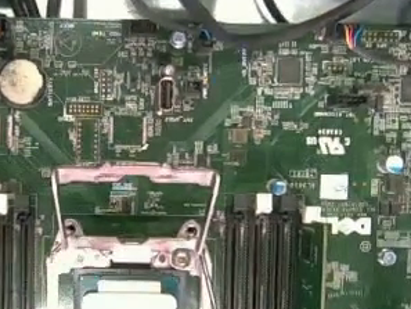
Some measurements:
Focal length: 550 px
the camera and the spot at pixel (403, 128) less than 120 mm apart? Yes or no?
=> No.
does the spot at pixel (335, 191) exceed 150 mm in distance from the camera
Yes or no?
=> Yes.
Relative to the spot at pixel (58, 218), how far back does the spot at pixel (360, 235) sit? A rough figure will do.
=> Approximately 35 mm.
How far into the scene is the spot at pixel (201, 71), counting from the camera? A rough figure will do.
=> Approximately 259 mm.
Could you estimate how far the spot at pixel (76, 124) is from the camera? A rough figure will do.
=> Approximately 250 mm.
